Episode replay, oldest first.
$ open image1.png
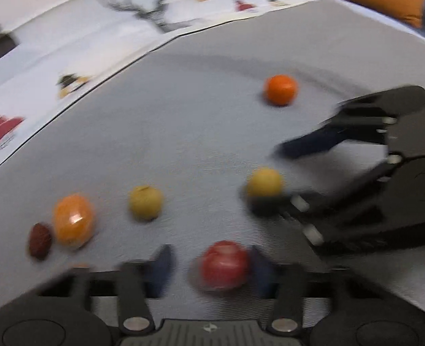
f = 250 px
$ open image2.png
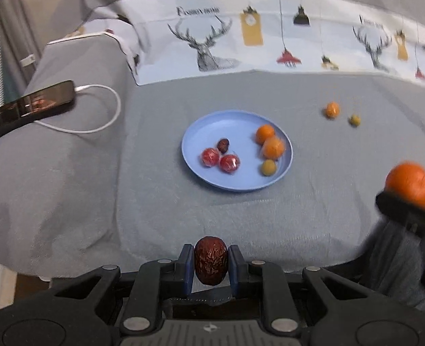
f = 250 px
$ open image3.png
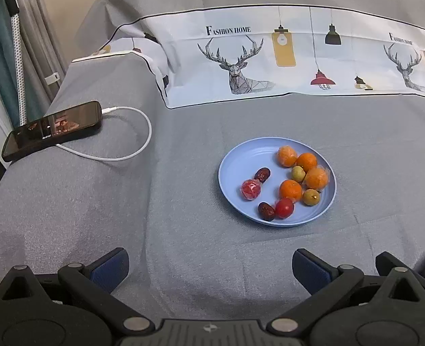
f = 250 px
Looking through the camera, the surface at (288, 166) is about 438 mm away.
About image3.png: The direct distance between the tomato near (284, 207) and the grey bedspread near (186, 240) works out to 155 mm.
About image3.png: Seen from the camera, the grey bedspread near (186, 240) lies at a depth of 366 mm.
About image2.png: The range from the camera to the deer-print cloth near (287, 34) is 690 mm.
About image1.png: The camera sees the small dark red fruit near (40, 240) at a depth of 158 mm.
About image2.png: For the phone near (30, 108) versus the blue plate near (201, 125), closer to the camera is the phone.
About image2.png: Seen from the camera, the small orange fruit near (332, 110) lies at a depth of 523 mm.
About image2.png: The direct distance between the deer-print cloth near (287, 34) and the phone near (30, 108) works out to 729 mm.
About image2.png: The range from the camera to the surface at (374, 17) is 641 mm.
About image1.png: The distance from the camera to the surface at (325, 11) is 579 mm.
